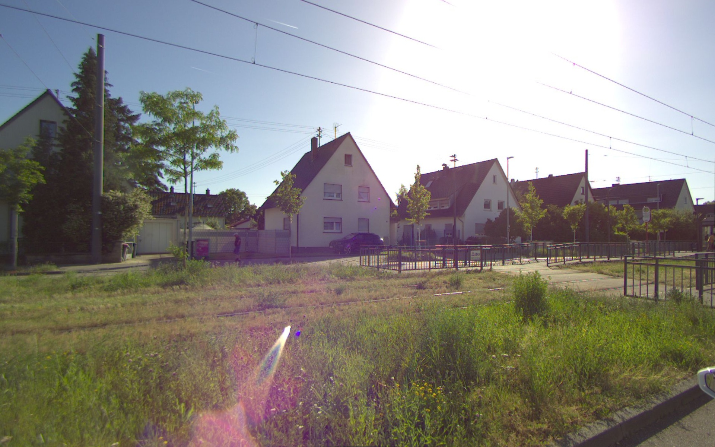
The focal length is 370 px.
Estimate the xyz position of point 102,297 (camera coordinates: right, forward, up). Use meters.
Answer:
(-5.36, 7.62, -1.42)

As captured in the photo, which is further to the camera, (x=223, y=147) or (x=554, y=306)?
(x=223, y=147)

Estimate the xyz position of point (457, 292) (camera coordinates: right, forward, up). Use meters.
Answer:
(2.33, 8.75, -1.52)

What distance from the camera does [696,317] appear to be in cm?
522

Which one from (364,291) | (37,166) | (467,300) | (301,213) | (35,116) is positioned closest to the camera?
(467,300)

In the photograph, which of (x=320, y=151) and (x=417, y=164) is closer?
(x=417, y=164)

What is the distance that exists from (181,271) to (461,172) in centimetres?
3790

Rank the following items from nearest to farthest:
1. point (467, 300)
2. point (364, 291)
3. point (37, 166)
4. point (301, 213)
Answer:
point (467, 300), point (364, 291), point (37, 166), point (301, 213)

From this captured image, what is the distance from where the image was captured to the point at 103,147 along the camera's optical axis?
20086 mm

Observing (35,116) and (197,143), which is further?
(35,116)

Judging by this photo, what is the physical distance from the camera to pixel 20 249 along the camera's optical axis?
683 inches

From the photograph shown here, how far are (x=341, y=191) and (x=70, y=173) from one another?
59.9ft

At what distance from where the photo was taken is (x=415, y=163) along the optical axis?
25619mm

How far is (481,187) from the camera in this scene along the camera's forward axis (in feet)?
132

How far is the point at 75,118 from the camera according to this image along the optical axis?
19.1 metres

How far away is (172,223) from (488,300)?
1082 inches

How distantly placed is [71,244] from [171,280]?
12628mm

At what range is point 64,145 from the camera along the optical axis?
62.9 ft

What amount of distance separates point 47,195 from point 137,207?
152 inches

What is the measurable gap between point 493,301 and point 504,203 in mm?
38310

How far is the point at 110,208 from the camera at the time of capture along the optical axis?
60.7 ft

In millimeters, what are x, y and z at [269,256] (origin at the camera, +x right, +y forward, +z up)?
(-5610, 22716, -1822)

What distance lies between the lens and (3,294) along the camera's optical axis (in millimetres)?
8026
